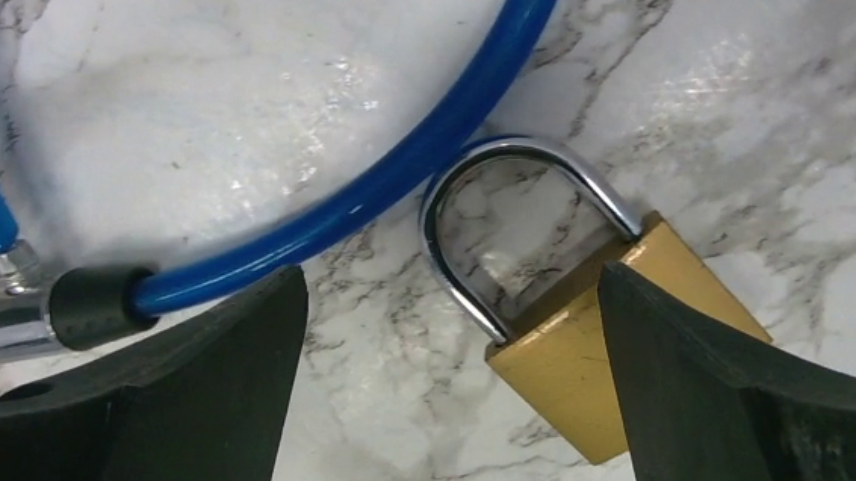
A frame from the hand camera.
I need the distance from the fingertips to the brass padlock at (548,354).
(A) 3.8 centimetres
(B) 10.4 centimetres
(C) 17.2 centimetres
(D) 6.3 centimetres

A

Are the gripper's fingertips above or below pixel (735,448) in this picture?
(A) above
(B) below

A

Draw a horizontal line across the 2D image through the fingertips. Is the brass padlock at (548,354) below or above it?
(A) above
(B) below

B

